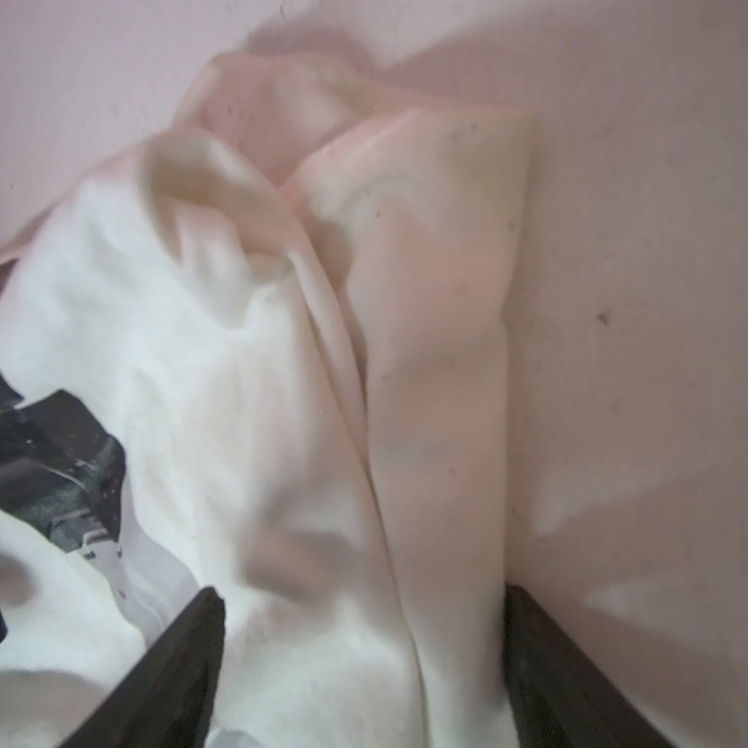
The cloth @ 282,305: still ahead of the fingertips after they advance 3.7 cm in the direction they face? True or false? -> False
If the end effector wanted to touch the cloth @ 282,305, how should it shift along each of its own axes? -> Left by 1.4 cm; up by 6.2 cm; forward by 1.6 cm
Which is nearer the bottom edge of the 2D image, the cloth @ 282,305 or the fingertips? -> The fingertips
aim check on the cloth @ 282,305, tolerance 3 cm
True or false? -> False
